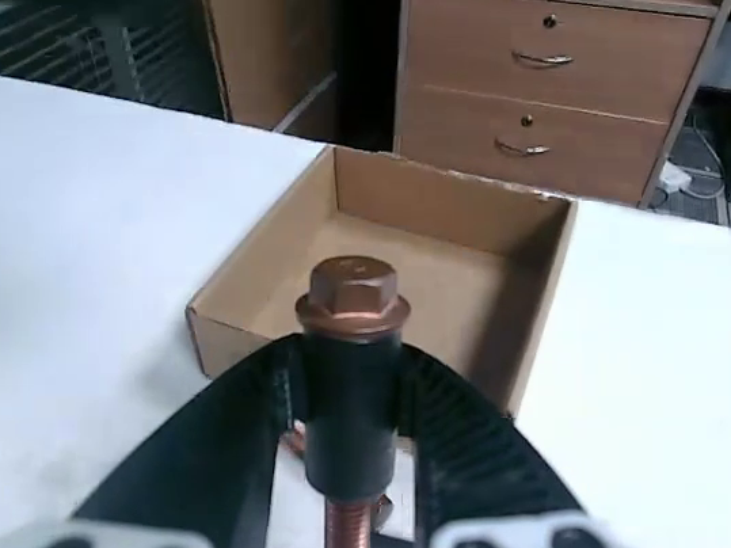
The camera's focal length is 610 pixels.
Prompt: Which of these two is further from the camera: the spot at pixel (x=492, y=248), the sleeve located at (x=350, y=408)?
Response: The spot at pixel (x=492, y=248).

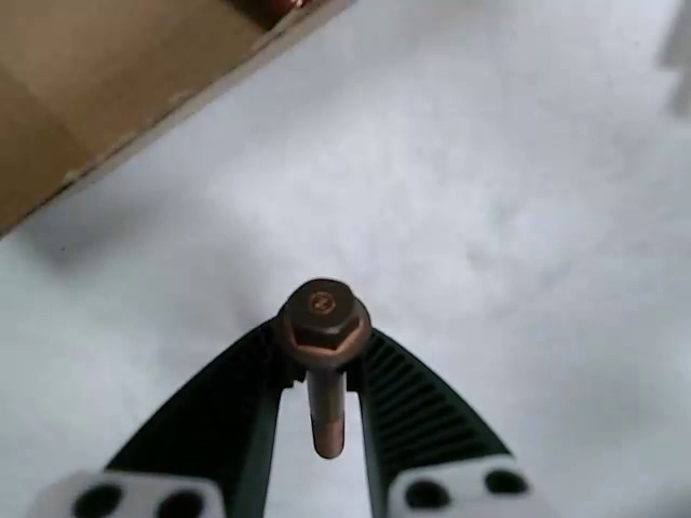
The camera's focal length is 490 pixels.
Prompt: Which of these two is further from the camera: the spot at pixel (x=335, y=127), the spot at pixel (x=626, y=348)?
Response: The spot at pixel (x=626, y=348).

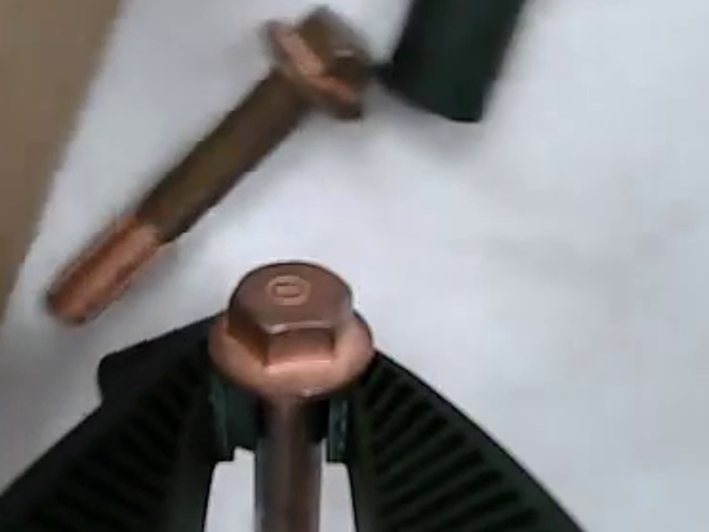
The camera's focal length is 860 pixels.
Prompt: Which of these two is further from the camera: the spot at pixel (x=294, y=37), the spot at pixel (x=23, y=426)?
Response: The spot at pixel (x=23, y=426).

